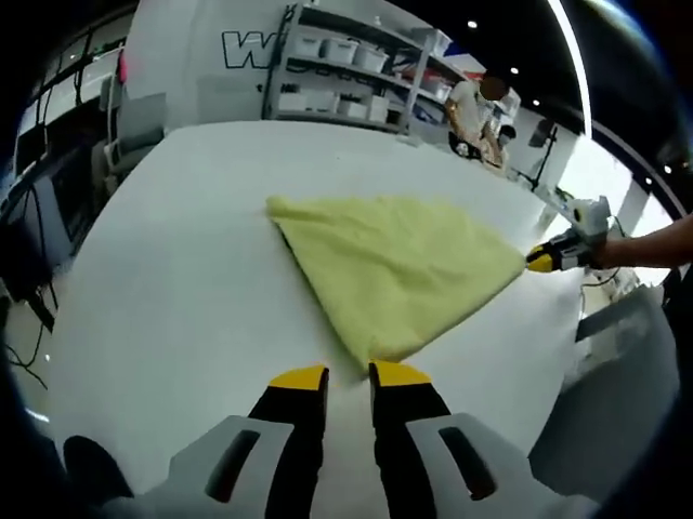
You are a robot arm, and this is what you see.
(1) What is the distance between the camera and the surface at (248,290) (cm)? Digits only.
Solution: 17
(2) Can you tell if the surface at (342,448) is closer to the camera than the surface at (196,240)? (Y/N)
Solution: Y
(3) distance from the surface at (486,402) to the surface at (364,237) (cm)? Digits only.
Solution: 20
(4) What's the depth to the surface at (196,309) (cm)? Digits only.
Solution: 15
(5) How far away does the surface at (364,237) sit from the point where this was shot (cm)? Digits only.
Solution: 25
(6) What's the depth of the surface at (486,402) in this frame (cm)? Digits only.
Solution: 14
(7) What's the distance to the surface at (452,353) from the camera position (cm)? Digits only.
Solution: 17
